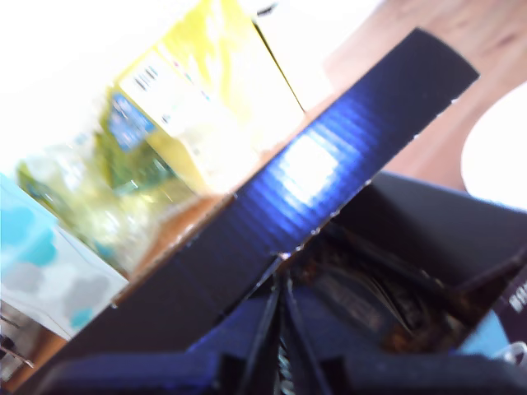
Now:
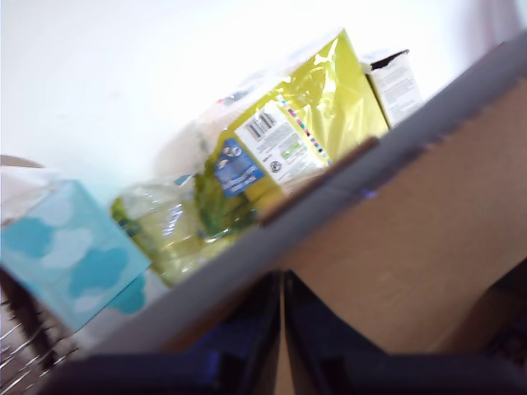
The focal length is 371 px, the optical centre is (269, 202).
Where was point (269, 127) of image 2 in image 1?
[154, 79]
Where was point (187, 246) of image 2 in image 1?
[97, 201]
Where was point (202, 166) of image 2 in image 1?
[97, 123]
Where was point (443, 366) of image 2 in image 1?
on the gripper
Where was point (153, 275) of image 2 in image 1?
[63, 230]
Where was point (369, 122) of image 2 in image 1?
[259, 67]
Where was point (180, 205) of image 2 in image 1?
[83, 163]
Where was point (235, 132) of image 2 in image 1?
[121, 86]
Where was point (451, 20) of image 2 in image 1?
out of view
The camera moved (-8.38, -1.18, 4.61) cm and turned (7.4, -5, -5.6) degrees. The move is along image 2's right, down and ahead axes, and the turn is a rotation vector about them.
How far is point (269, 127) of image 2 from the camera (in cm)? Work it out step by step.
In image 1: (154, 79)
Lens distortion: small
Without the rotation = (154, 79) rotated by (-7.4, 5, 5.6) degrees = (201, 124)
Shift in x = 201 − 269 = -68 px
Pixels from centre = 201 − 269 = -68 px
Depth = (focal length × move right − pixels from centre × move ahead) / shift = (371 × (-8.38) − (-68) × 4.61) / (-68) = (-3108.98 − (-313.48)) / (-68) = -2795.5 / (-68) = 41.1 cm
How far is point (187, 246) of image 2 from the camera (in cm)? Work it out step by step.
In image 1: (97, 201)
Lens distortion: small
Without the rotation = (97, 201) rotated by (-7.4, 5, 5.6) degrees = (133, 233)
Shift in x = 133 − 187 = -54 px
Pixels from centre = 133 − 269 = -136 px
Depth = (focal length × move right − pixels from centre × move ahead) / shift = (371 × (-8.38) − (-136) × 4.61) / (-54) = (-3108.98 − (-626.96)) / (-54) = -2482.02 / (-54) = 46.0 cm
